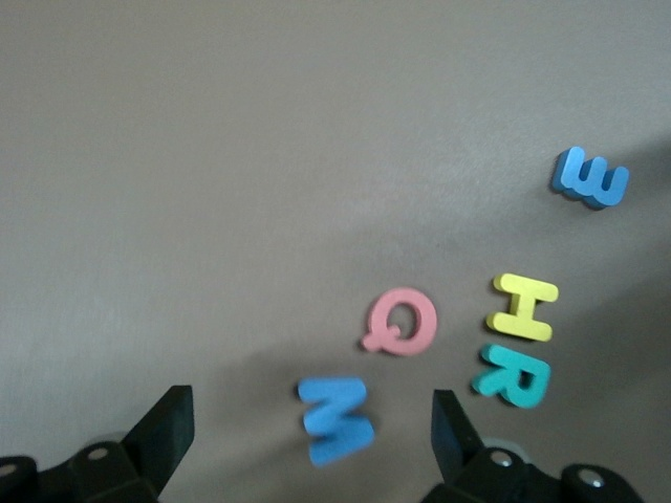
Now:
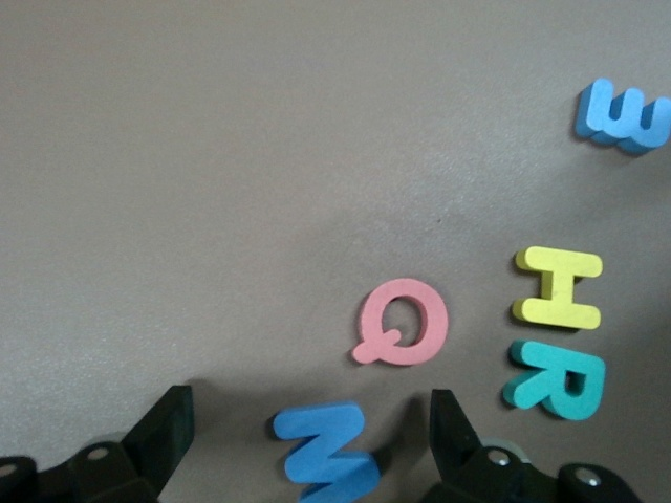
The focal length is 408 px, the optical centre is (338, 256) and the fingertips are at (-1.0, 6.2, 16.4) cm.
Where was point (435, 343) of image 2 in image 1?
[425, 340]
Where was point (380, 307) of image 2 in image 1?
[386, 309]
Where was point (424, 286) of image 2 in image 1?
[421, 296]
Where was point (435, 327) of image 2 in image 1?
[427, 328]
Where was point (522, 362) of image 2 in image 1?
[489, 360]
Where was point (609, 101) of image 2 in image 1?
[580, 164]
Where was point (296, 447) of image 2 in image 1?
[313, 408]
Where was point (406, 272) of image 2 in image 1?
[408, 283]
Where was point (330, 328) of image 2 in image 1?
[346, 320]
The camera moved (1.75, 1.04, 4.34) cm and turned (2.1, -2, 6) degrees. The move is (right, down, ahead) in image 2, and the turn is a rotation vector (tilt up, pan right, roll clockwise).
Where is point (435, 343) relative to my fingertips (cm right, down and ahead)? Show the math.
Same point in image 1: (425, 340)
Lens distortion: small
Without the rotation = (425, 340) rotated by (-2.1, 2, -6) degrees = (450, 346)
Shift in x = 450 - 435 = 15 px
Pixels from centre = 450 - 338 = 112 px
Depth = (focal length * move right - pixels from centre * move ahead) / shift = (408 * 1.75 - 112 * 4.34) / 15 = (714 - 486.08) / 15 = 227.92 / 15 = 15.2 cm
Right of the camera = (x - centre x) * depth / focal length = (435 - 338) * 15.2 / 408 = 3.6 cm
Down from the camera = (y - centre y) * depth / focal length = (343 - 256) * 15.2 / 408 = 3.2 cm
From the fingertips = (right, down, depth) - fingertips = (3.6, 3.2, 15.2) - (-1.0, 6.2, 16.4) = (4.6, -3.0, -1.2) cm
Between the fingers? no
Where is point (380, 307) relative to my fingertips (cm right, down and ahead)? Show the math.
Same point in image 1: (386, 309)
Lens distortion: small
Without the rotation = (386, 309) rotated by (-2.1, 2, -6) degrees = (407, 318)
Shift in x = 407 - 380 = 27 px
Pixels from centre = 407 - 338 = 69 px
Depth = (focal length * move right - pixels from centre * move ahead) / shift = (408 * 1.75 - 69 * 4.34) / 27 = (714 - 299.46) / 27 = 414.54 / 27 = 15.4 cm
Right of the camera = (x - centre x) * depth / focal length = (380 - 338) * 15.4 / 408 = 1.6 cm
Down from the camera = (y - centre y) * depth / focal length = (307 - 256) * 15.4 / 408 = 1.9 cm
From the fingertips = (right, down, depth) - fingertips = (1.6, 1.9, 15.4) - (-1.0, 6.2, 16.4) = (2.6, -4.3, -1.0) cm
Between the fingers? no
